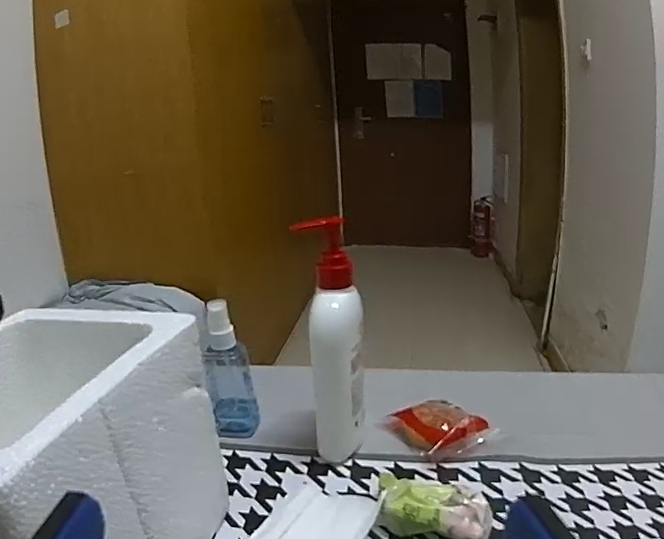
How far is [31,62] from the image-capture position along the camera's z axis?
1.321m

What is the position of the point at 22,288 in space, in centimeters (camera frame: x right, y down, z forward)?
(-98.8, 2.3, 134.5)

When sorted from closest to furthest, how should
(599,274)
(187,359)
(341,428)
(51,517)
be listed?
(51,517) < (187,359) < (341,428) < (599,274)

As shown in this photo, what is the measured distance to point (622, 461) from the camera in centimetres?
35.6

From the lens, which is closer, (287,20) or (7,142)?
(7,142)

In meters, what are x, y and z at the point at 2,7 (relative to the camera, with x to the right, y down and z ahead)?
(-1.013, -0.911, 1.142)

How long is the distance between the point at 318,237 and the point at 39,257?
1.907 meters

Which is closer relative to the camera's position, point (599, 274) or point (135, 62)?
point (135, 62)

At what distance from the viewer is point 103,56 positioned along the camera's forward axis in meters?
1.316

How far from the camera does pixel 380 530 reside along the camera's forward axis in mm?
310

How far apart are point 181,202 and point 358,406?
1197 mm

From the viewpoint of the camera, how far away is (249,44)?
1.780 metres

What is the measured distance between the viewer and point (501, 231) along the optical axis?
3.236 metres

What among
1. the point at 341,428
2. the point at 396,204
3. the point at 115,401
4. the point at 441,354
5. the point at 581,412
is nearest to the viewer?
the point at 115,401

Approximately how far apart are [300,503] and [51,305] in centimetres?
145.4

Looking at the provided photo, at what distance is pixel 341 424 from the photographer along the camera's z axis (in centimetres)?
37.7

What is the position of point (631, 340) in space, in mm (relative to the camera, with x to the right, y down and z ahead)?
(866, 165, 1206)

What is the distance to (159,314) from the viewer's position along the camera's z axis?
0.298 meters

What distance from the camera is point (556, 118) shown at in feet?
7.947

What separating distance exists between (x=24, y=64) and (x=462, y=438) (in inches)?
66.02

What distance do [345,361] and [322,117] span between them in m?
3.132

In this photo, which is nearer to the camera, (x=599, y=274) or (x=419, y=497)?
(x=419, y=497)

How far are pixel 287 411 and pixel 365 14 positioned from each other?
3.699 m
